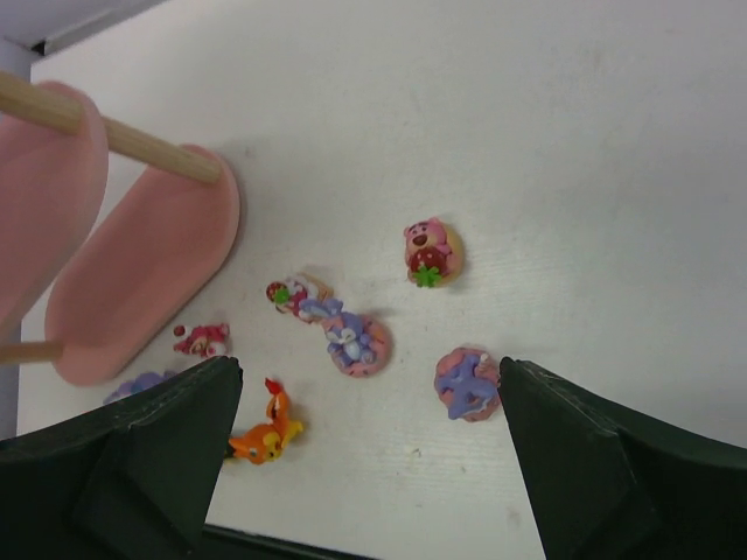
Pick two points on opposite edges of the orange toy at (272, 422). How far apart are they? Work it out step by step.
True span ~ 7.5 cm
Edges: (250, 461), (288, 398)
Span in pixels = sqrt((288 - 250)**2 + (461 - 398)**2) = 74 px
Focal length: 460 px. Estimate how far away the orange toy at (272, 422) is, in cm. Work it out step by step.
Depth = focal length * true span / span in pixels = 460 * 7.5 / 74 = 46.6 cm
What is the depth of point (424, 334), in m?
0.441
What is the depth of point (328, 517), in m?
0.471
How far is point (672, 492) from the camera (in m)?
0.062
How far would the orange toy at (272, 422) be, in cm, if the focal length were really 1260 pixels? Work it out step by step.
Depth = focal length * true span / span in pixels = 1260 * 7.5 / 74 = 127.7 cm
